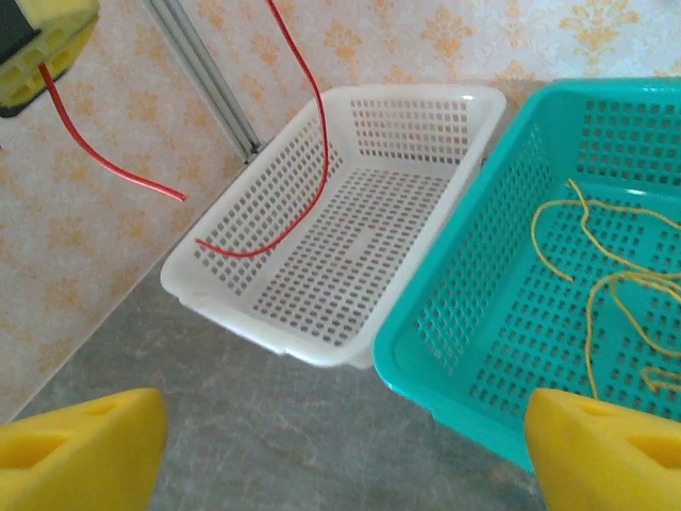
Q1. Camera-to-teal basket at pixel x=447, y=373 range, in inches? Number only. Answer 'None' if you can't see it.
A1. 13.7

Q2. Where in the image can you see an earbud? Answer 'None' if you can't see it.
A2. None

